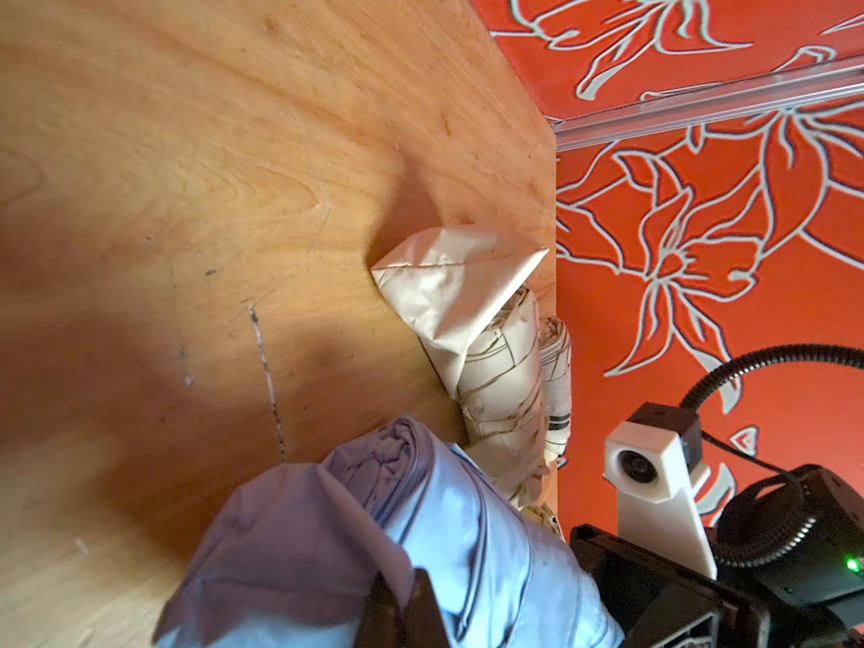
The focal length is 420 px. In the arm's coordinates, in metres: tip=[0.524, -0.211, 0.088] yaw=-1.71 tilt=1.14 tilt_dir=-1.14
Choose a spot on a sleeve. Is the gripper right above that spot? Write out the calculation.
Sleeve: pixel (277, 572)
Going straight down, the gripper lands at: (214, 536)
Gap right in the image ≈ -0.016 m, after correcting for the viewing angle (in raw pixels, the point is right of the landing spot)
Gap up in the image ≈ 0.004 m
Image right, in the arm's axes = (cos(yaw), sin(yaw)) = (cos(-1.71), sin(-1.71)) = (-0.139, -0.990)
Image up, in the arm's axes = (-sin(yaw), cos(yaw)) = (0.990, -0.139)
Move = gap right * image right + gap up * image up = -0.016 * (-0.139, -0.990) + 0.004 * (0.990, -0.139) = (0.006, 0.015) m
Target = tip + move = (0.524, -0.211) + (0.006, 0.015) = (0.530, -0.196) m
Distance to move = sqrt(0.006^2 + 0.015^2) = 0.016 m
Lined up (within 0.02 m)? 0.016 < 0.02, so yes
